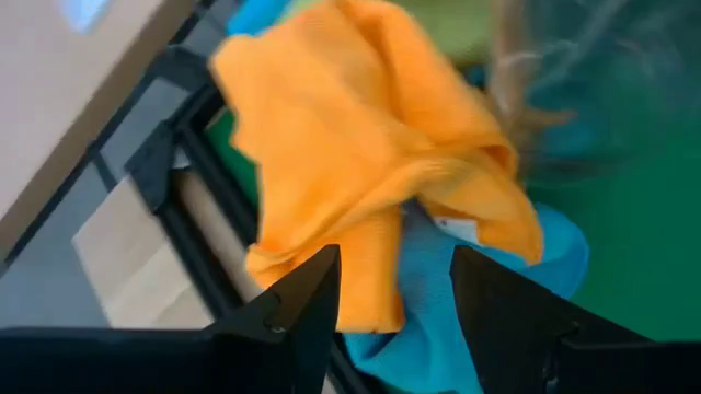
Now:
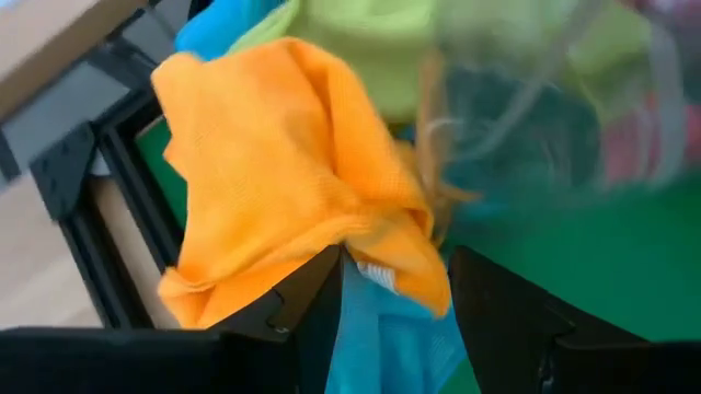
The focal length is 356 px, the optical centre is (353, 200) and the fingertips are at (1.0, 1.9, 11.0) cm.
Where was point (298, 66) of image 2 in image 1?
[350, 21]
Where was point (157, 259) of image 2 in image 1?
[239, 239]
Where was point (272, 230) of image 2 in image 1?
[344, 190]
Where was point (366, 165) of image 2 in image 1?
[434, 108]
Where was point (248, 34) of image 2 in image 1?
[294, 3]
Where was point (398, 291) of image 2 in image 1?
[482, 243]
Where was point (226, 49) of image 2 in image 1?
[273, 26]
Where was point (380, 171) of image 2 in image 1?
[450, 111]
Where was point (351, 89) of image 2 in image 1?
[408, 32]
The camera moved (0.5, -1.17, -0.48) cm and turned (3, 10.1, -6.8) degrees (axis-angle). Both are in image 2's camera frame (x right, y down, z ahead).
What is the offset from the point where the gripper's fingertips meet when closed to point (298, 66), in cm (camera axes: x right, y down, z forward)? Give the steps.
Match in image 1: (350, 21)
Lens distortion: small
With the camera's turn undone = (350, 21) rotated by (-3, -10.1, 6.8) degrees = (308, 39)
Disparity in y = 39 - 66 = -27 px
Pixels from centre = 39 - 200 = -161 px
Depth = (focal length * move down - pixels from centre * move ahead) / disparity = (356 * (-1.17) - (-161) * (-0.48)) / (-27) = (-416.52 - 77.28) / (-27) = -493.8 / (-27) = 18.3 cm
Right of the camera = (x - centre x) * depth / focal length = (298 - 353) * 18.3 / 356 = -2.8 cm
Down from the camera = (y - centre y) * depth / focal length = (66 - 200) * 18.3 / 356 = -6.9 cm
From the fingertips = (right, down, depth) - fingertips = (-2.8, -6.9, 18.3) - (1.0, 1.9, 11.0) = (-3.8, -8.8, 7.3) cm
If I closed now, would that point be between the fingertips? no
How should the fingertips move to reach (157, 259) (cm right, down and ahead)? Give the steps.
Match in image 1: (239, 239)
Lens distortion: small
With the camera's turn undone = (239, 239) rotated by (-3, -10.1, 6.8) degrees = (158, 243)
Disparity in y = 243 - 259 = -16 px
Pixels from centre = 243 - 200 = 43 px
Depth = (focal length * move down - pixels from centre * move ahead) / disparity = (356 * (-1.17) - 43 * (-0.48)) / (-16) = (-416.52 - (-20.64)) / (-16) = -395.88 / (-16) = 24.7 cm
Right of the camera: about -13.7 cm
Down from the camera: about 4.2 cm
From the fingertips = (right, down, depth) - fingertips = (-13.7, 4.2, 24.7) - (1.0, 1.9, 11.0) = (-14.7, 2.3, 13.7) cm
If I closed now, would that point be between the fingertips? no
